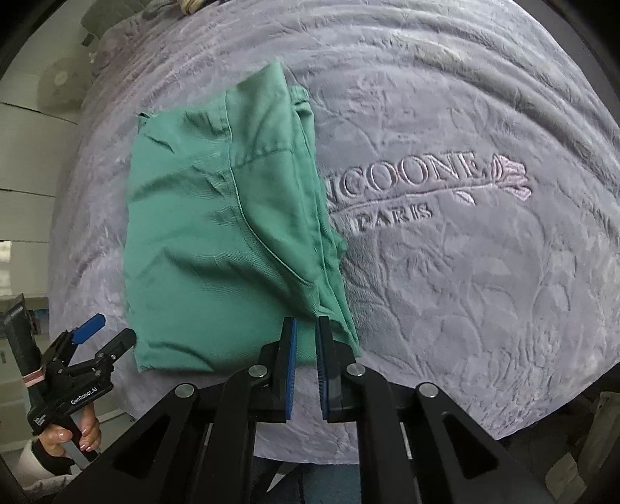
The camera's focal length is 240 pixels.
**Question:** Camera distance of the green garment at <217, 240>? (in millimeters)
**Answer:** 181 millimeters.

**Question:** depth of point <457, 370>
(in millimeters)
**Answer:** 149 millimeters.

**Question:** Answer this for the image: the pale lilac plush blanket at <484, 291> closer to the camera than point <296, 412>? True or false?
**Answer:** True.

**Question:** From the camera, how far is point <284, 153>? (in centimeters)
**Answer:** 17.0 centimeters.

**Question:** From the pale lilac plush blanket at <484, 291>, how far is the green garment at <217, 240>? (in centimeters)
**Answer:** 21.7 centimeters.

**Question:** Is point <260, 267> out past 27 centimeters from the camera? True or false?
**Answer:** False.

